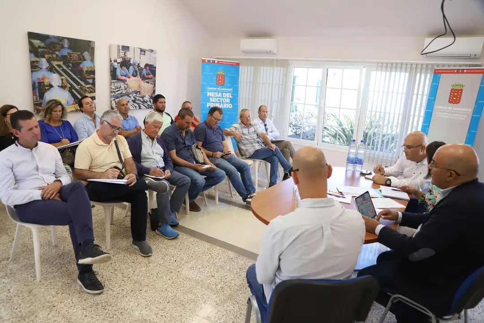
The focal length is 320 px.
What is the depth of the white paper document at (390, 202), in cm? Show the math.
Edge pixels: (374, 206), (405, 206)
Actual size ≈ 22.6 cm
Size in pixels = 405 - 374 = 31 px
Depth = focal length × actual size / size in pixels = 320 × 22.6 / 31 = 233.3 cm
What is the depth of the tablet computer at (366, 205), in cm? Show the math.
Edge pixels: (365, 191), (374, 218)
Actual size ≈ 18.6 cm
Size in pixels = √((374 - 365)² + (218 - 191)²) = 28 px
Depth = focal length × actual size / size in pixels = 320 × 18.6 / 28 = 212.6 cm
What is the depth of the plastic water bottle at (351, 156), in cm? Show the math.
Edge pixels: (353, 139), (349, 170)
Actual size ≈ 33.1 cm
Size in pixels = √((353 - 349)² + (170 - 139)²) = 31 px
Depth = focal length × actual size / size in pixels = 320 × 33.1 / 31 = 341.7 cm
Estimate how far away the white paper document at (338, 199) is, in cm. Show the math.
Edge pixels: (327, 196), (351, 198)
Actual size ≈ 17.6 cm
Size in pixels = √((351 - 327)² + (198 - 196)²) = 24 px
Depth = focal length × actual size / size in pixels = 320 × 17.6 / 24 = 234.7 cm
